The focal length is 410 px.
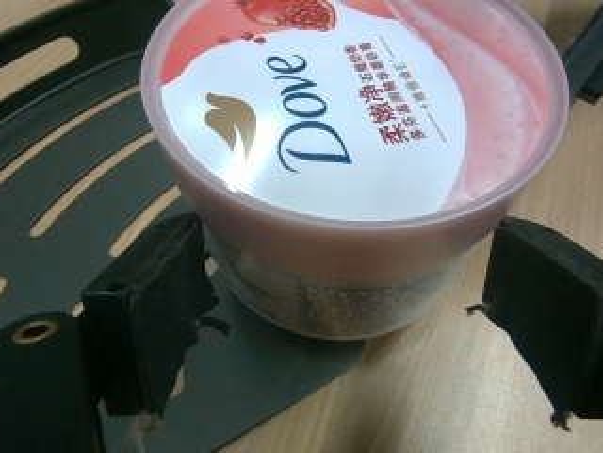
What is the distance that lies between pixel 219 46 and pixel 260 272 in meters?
0.048

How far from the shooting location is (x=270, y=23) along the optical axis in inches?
3.52

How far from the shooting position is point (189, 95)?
79mm

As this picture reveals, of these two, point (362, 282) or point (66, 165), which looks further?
point (66, 165)

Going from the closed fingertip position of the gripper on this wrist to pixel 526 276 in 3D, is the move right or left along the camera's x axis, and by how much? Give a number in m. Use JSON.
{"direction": "right", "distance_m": 0.031}

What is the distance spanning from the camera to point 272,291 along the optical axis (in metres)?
0.093

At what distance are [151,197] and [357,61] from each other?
0.133 m

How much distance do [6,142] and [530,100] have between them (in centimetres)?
23.7

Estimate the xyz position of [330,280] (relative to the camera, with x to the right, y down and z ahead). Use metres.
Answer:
(0.006, 0.010, 0.079)

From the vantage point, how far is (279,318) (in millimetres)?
108

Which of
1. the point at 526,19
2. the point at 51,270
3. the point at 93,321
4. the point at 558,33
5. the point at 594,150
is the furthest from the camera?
the point at 558,33

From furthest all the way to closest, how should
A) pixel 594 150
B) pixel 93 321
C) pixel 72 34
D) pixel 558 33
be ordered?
pixel 558 33 > pixel 72 34 > pixel 594 150 > pixel 93 321

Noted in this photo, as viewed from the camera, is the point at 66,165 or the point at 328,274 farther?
the point at 66,165

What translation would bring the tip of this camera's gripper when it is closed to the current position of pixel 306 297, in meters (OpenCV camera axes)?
(-0.011, 0.008, -0.025)

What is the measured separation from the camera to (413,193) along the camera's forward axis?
67mm

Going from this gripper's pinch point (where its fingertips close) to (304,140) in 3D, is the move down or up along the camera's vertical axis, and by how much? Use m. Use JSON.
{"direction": "up", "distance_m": 0.023}

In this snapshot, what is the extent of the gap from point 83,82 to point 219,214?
0.687 ft

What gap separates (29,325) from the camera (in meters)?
0.065

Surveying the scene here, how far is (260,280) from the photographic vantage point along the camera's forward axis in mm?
90

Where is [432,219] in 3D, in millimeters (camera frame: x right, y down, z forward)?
(21, -1, 65)

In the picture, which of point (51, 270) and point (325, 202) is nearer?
point (325, 202)

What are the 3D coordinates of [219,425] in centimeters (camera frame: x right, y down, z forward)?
(-2.7, 6.6, 13.5)

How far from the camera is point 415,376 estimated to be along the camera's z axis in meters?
0.142

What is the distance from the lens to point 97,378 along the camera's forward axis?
6.3cm

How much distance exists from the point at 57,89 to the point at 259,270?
210 millimetres

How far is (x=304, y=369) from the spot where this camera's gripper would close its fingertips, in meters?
0.053
